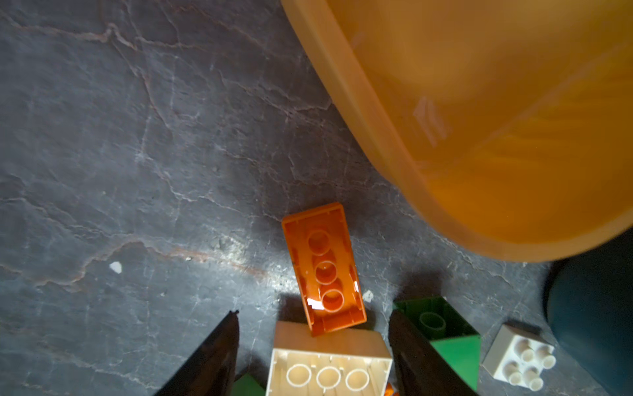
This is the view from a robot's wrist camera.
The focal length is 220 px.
How far is the green lego near 442,326 from where the picture was taken?
Estimated at 120 millimeters.

What's the distance from the claw tips to the orange brick near 315,230?
About 39 millimeters.

How far should the fingers shift up or down, in the wrist frame, to be in line with the green lego near 442,326?
Jog 25 millimeters down.

